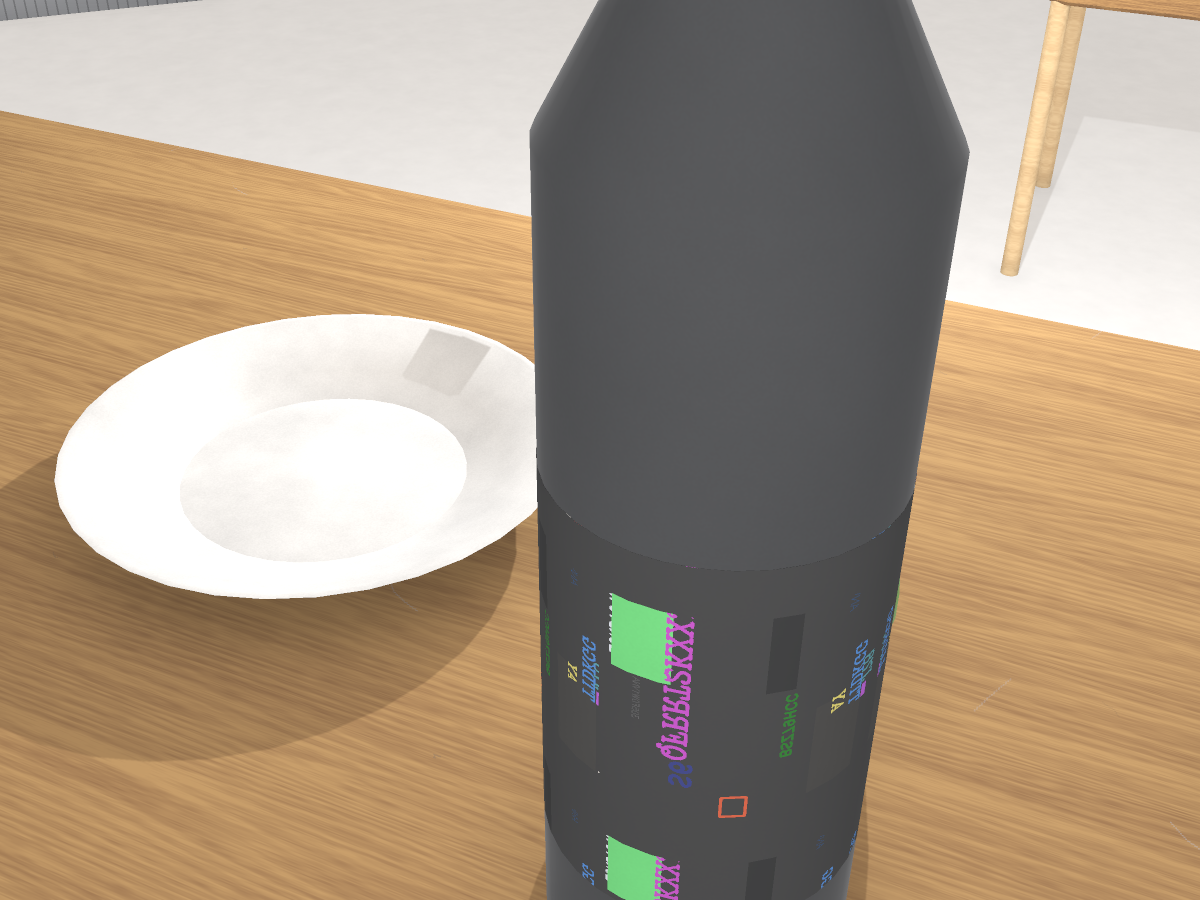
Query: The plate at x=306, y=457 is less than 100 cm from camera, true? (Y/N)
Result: Y
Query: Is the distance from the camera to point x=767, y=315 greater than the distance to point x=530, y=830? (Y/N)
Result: N
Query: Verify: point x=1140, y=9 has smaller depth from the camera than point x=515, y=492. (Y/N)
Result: N
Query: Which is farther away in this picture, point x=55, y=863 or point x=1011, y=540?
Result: Point x=1011, y=540
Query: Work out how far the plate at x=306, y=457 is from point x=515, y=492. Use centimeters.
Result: Around 10.0 cm
